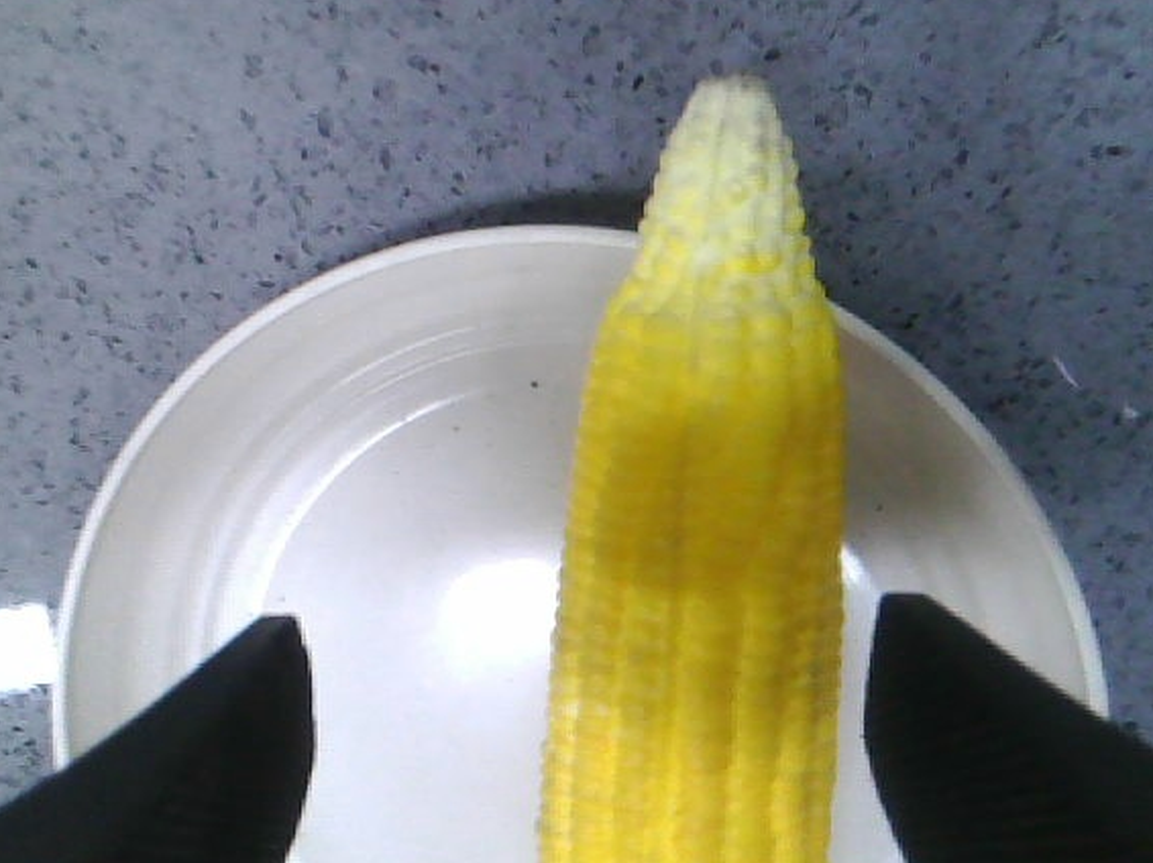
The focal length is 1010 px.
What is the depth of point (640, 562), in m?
0.147
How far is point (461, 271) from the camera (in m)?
0.179
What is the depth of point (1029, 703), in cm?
9.1
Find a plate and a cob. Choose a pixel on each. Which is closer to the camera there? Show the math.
Plate: pixel (355, 469), depth: about 20.1 cm
Cob: pixel (689, 754), depth: about 14.7 cm
Comparison: 14.7 < 20.1
Closer to the camera: cob
